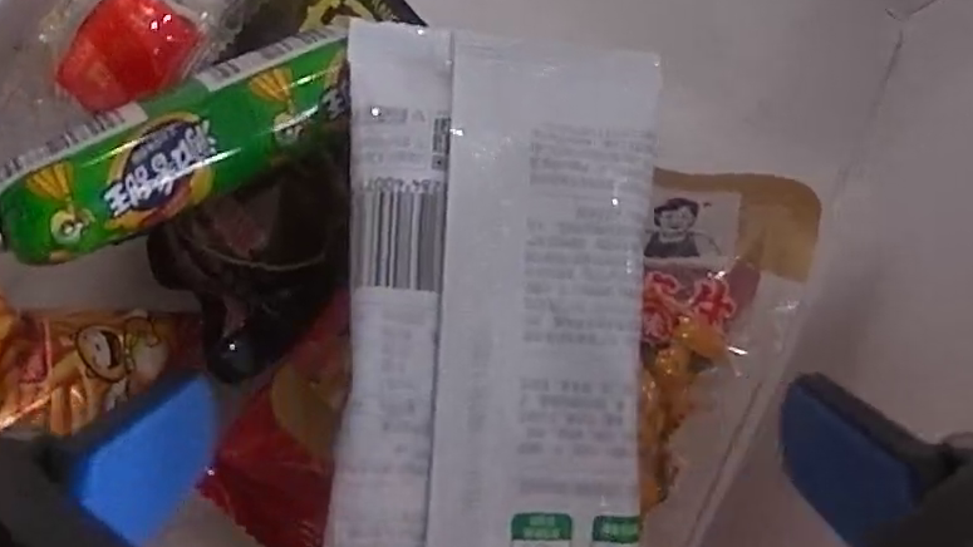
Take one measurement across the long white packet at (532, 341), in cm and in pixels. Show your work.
Real size ≈ 5.3 cm
Endpoints: (353, 331), (639, 348)
Size in the image = sqrt((639 - 353)^2 + (348 - 331)^2) = 287 px
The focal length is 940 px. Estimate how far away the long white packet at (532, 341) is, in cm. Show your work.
Distance from the camera = focal length * real size / size in the image = 940 * 5.3 / 287 = 17.4 cm
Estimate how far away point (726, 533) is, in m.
0.213
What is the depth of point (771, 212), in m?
0.212
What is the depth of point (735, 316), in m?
0.200
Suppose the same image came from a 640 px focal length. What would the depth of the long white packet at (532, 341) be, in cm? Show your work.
Distance from the camera = focal length * real size / size in the image = 640 * 5.3 / 287 = 11.8 cm
